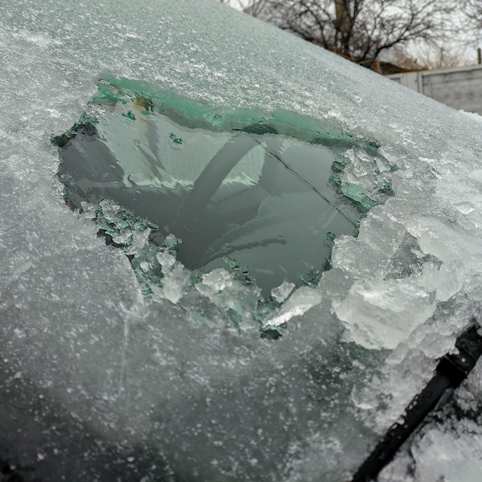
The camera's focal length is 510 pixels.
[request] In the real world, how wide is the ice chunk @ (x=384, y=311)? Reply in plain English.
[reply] Probably around 0.075 m.
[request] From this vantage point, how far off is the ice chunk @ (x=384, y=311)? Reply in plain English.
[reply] Looks like 0.398 m.
